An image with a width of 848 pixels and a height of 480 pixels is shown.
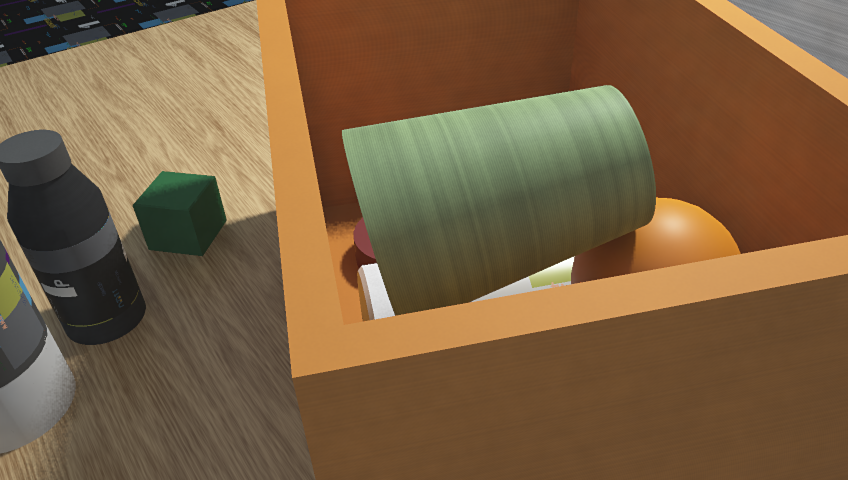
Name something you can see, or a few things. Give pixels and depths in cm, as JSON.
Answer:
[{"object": "bottle", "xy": [69, 239], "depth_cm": 34.2}, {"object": "block", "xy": [180, 213], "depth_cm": 42.1}]

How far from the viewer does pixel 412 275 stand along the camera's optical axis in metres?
0.204

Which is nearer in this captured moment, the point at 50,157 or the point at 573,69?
the point at 50,157

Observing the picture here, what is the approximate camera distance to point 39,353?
1.076ft

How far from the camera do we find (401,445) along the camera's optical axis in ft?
0.561

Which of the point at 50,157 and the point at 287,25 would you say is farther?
the point at 50,157

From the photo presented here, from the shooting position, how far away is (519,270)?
21.8 cm

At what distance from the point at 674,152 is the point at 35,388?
1.073 feet

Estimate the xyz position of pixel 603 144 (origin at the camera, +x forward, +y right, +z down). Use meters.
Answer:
(0.209, 0.054, -0.029)

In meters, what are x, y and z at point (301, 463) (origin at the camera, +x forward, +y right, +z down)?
(0.325, -0.057, 0.104)

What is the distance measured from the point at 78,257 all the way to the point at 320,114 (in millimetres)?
161

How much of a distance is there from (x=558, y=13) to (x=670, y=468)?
297 mm

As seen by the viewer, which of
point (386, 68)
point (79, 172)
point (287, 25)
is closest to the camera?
point (287, 25)

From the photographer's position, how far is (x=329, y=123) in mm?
435

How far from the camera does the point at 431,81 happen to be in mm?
432

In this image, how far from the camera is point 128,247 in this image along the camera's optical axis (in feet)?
1.481

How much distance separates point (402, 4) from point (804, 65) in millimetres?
221

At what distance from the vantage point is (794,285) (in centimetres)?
16.5
